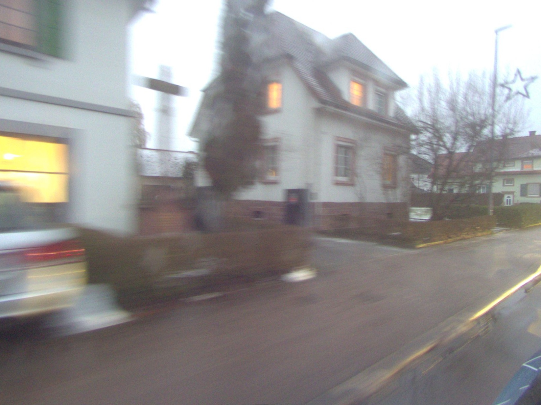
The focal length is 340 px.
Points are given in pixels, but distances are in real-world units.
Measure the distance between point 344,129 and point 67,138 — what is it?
389 inches

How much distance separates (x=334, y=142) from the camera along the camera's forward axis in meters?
13.1

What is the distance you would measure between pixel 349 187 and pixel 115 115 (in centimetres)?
931

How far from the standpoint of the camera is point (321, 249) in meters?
8.51

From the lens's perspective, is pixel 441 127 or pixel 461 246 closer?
pixel 461 246

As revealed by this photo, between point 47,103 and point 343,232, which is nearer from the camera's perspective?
point 47,103

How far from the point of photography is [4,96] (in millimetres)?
6385

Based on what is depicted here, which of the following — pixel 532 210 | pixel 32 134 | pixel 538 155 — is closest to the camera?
pixel 32 134

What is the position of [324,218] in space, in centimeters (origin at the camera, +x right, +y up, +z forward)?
(205, -59, 1281)

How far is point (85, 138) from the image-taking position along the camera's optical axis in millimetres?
7344

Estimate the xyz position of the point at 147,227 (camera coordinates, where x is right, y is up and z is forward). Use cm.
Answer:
(-257, -51, 696)

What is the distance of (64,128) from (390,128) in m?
13.5

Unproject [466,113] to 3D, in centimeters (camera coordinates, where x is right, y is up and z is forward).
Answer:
(724, 319, 1255)

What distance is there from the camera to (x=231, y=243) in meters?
4.96

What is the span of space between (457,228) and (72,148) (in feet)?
38.6

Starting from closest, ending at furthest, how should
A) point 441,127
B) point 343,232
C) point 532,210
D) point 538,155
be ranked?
1. point 343,232
2. point 441,127
3. point 532,210
4. point 538,155

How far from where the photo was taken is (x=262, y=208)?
14445 mm

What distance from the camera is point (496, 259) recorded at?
8.01 meters

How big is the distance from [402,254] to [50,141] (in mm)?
8298

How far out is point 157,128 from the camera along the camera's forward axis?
23.2 ft

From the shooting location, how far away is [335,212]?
43.5ft

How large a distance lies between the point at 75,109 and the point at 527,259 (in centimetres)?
1084

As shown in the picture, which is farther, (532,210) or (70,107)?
(532,210)
